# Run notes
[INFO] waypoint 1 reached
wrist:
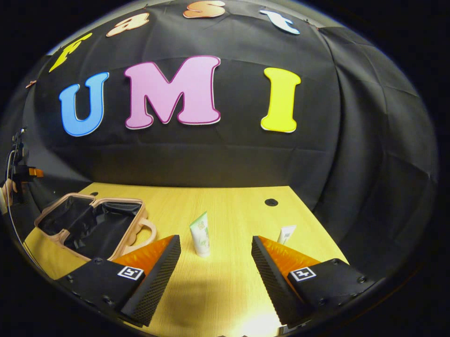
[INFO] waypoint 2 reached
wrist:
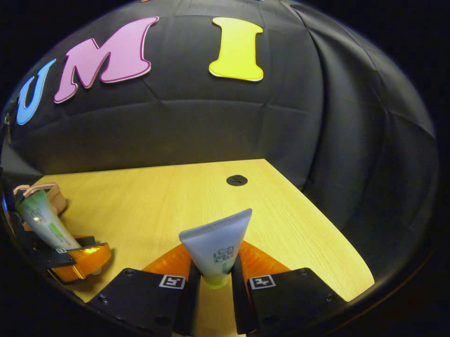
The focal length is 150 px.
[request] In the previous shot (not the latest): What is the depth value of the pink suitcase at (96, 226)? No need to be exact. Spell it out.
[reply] Three hundred thirty-eight millimetres.
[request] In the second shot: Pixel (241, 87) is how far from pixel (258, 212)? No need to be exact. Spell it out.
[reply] Three hundred sixty-eight millimetres.
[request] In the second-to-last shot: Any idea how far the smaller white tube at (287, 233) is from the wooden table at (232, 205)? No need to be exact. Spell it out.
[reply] Two hundred ninety-one millimetres.
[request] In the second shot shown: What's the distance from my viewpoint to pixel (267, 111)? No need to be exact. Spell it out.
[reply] Four hundred twenty-six millimetres.
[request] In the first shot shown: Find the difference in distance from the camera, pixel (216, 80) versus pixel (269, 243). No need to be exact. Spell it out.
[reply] Three hundred twenty-three millimetres.
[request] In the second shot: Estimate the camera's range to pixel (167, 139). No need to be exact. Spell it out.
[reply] Four hundred millimetres.
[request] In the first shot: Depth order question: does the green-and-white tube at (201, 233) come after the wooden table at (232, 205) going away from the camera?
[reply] No.
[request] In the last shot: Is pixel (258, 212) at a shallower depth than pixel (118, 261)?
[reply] No.
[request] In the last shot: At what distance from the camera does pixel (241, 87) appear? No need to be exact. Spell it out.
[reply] Three hundred sixty-seven millimetres.
